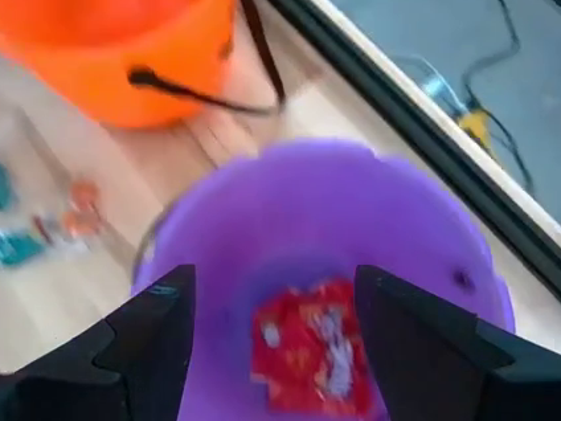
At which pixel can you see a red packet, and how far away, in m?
[314, 347], 0.281 m

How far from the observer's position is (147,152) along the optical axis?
1.148ft

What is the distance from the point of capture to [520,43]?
52.78 inches

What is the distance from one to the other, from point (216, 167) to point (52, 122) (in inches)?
5.88

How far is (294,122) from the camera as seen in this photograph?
1.177 feet

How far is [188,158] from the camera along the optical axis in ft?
1.15

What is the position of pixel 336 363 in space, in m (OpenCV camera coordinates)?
(0.036, 0.099, 0.282)

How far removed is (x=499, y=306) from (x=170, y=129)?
0.27m

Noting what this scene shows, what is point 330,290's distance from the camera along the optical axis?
1.028ft

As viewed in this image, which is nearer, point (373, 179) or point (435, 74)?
point (373, 179)

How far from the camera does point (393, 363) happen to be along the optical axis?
0.09 metres

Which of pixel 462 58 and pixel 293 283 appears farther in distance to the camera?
pixel 462 58

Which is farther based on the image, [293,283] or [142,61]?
[293,283]

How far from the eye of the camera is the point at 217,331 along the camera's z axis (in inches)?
12.04

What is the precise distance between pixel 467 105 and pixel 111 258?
1.22 m

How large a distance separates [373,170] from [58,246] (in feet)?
0.83

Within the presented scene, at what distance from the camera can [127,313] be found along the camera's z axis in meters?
0.07

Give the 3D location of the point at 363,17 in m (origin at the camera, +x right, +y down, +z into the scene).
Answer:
(0.251, -0.592, 1.347)
